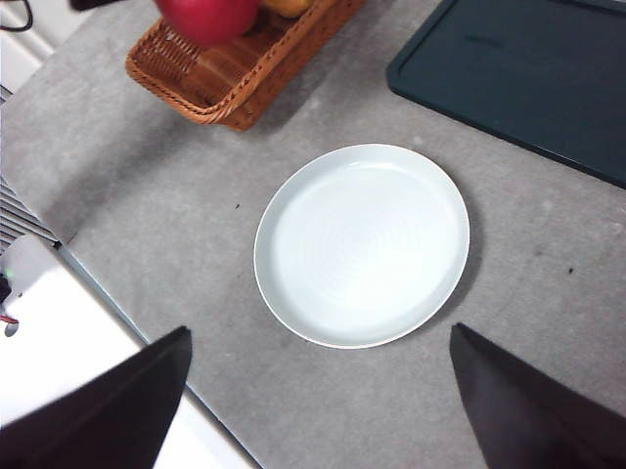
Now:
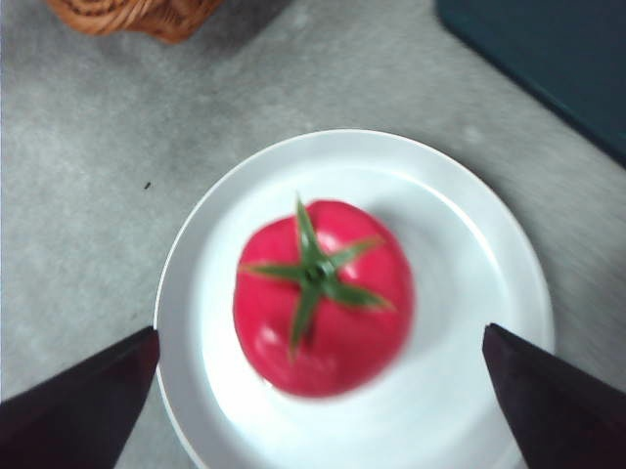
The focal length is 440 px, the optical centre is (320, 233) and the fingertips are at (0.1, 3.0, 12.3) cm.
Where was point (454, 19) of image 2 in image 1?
[398, 87]
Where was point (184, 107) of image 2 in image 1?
[254, 161]
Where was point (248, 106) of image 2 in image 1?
[291, 153]
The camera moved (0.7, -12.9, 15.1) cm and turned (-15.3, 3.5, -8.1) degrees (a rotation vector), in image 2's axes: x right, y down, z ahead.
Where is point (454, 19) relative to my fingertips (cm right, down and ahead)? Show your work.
Match in image 1: (398, 87)
Lens distortion: small
With the camera's turn undone = (398, 87) rotated by (15.3, -3.5, 8.1) degrees = (410, -44)
Disparity in y = -44 − 19 = -63 px
Pixels from centre = -44 − 233 = -277 px
Depth = (focal length × move down − pixels from centre × move ahead) / disparity = (440 × (-12.9) − (-277) × 15.1) / (-63) = (-5676 − (-4182.7)) / (-63) = -1493.3 / (-63) = 23.7 cm
Right of the camera = (x − centre x) × depth / focal length = (454 − 320) × 23.7 / 440 = 7.2 cm
Down from the camera = (y − centre y) × depth / focal length = (19 − 233) × 23.7 / 440 = -11.5 cm
From the fingertips = (right, down, depth) − fingertips = (7.2, -11.5, 23.7) − (0.1, 3.0, 12.3) = (7.1, -14.5, 11.4) cm
Would the fingertips close on that exact spot? no
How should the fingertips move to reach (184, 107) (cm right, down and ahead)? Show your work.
Match in image 1: (254, 161)
Lens distortion: small
With the camera's turn undone = (254, 161) rotated by (15.3, -3.5, 8.1) degrees = (240, 18)
Disparity in y = 18 − 107 = -89 px
Pixels from centre = 18 − 233 = -215 px
Depth = (focal length × move down − pixels from centre × move ahead) / disparity = (440 × (-12.9) − (-215) × 15.1) / (-89) = (-5676 − (-3246.5)) / (-89) = -2429.5 / (-89) = 27.3 cm
Right of the camera = (x − centre x) × depth / focal length = (184 − 320) × 27.3 / 440 = -8.4 cm
Down from the camera = (y − centre y) × depth / focal length = (107 − 233) × 27.3 / 440 = -7.8 cm
From the fingertips = (right, down, depth) − fingertips = (-8.4, -7.8, 27.3) − (0.1, 3.0, 12.3) = (-8.5, -10.8, 15.0) cm
Would the fingertips close on that exact spot? no
